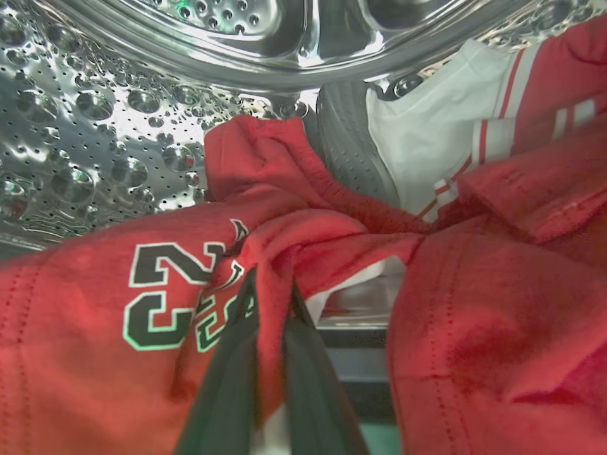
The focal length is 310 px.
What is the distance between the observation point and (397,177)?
0.814 ft

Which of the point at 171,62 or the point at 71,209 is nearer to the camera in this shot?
the point at 71,209

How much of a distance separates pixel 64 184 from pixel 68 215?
0.077ft

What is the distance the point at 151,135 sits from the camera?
253mm

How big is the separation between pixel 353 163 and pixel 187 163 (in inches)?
5.39

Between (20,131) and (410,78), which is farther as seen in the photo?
(410,78)

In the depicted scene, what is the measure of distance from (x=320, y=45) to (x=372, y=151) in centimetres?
13.9

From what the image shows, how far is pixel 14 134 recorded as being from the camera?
0.191 meters

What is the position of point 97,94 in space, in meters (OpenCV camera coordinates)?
(-0.171, -0.112, 0.240)

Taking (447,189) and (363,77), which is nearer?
(447,189)

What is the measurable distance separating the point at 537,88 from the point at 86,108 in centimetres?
32.7

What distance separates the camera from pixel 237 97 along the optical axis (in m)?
0.308

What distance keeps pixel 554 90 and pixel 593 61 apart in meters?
0.023

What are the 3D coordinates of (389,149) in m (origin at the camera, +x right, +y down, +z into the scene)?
(0.067, -0.061, 0.254)

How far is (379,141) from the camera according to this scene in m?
0.251

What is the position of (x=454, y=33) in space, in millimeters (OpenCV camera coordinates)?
(128, -166, 280)

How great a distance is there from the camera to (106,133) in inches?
9.15

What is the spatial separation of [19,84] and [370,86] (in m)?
0.278

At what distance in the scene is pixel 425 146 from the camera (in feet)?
0.832

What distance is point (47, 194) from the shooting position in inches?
7.62

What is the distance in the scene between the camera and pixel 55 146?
0.205 m
